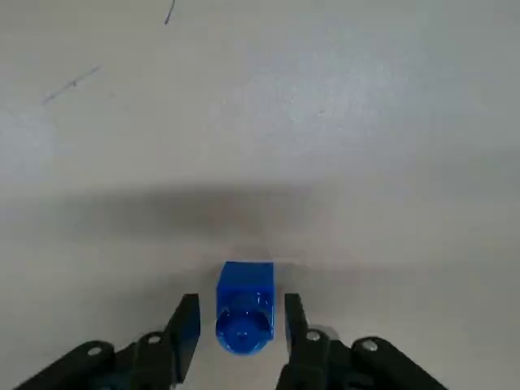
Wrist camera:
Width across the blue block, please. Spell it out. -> three centimetres
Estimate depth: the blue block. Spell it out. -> fifteen centimetres
